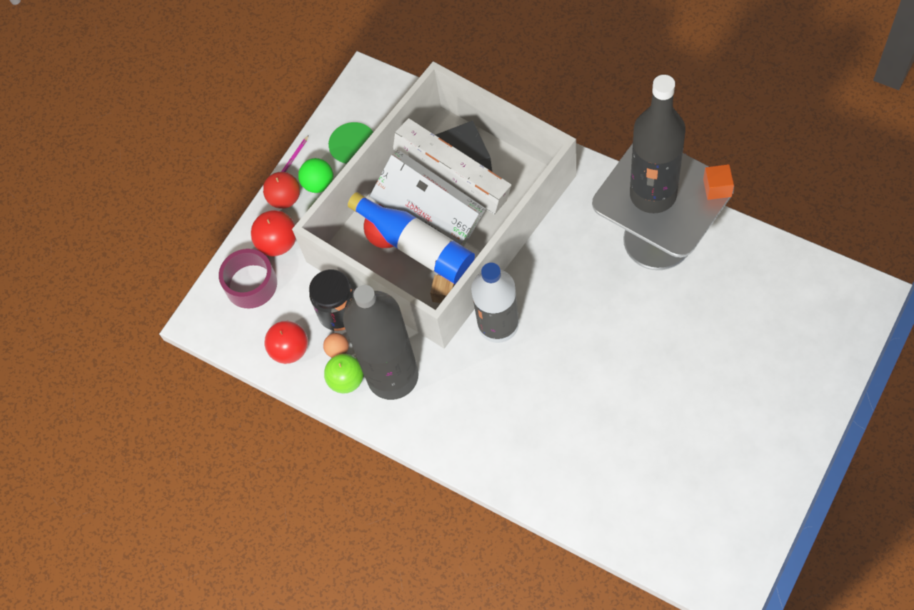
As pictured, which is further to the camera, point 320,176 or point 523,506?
point 320,176

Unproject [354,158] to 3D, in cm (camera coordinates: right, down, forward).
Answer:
(-17.5, -24.9, 219.3)

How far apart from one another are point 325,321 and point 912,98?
74.32 inches

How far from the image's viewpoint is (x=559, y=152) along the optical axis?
2.162 m

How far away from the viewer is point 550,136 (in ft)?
7.199

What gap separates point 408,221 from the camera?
2.121 metres

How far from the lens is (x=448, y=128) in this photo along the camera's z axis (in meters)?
2.342

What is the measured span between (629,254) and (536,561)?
0.954 m

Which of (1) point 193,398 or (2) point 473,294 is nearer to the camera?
(2) point 473,294

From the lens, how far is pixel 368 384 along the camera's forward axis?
2122mm

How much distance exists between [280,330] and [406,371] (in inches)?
9.05

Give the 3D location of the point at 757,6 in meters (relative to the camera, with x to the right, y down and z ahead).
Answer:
(0.812, -0.806, 3.470)

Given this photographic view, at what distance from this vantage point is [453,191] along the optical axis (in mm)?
2148

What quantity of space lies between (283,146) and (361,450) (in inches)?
34.86

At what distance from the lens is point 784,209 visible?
319.9 cm

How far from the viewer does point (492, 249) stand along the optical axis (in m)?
2.102

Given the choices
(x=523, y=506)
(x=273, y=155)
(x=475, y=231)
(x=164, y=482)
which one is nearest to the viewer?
(x=523, y=506)
